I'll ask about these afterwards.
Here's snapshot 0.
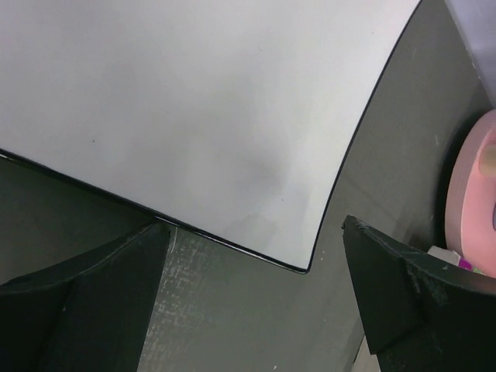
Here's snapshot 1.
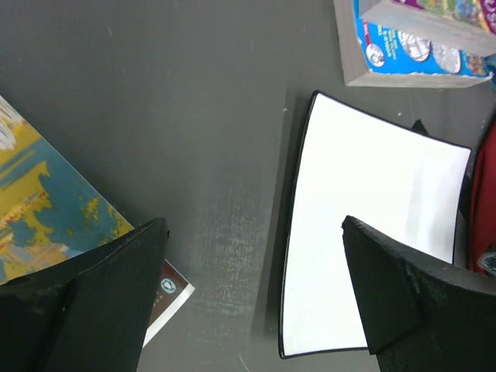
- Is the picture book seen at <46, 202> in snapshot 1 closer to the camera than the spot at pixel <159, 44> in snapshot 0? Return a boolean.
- false
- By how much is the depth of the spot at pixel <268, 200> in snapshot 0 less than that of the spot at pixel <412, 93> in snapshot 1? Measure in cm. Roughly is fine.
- 16 cm
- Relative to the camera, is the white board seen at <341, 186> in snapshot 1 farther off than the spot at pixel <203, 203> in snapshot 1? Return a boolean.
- true
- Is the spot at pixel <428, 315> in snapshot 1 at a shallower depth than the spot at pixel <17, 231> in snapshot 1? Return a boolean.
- true
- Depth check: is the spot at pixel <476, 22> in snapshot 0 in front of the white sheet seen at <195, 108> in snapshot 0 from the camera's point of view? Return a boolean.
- false
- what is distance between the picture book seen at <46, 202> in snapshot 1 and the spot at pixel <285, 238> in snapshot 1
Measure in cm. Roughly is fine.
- 17 cm
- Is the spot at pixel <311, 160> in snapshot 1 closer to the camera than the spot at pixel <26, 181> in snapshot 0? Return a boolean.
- false
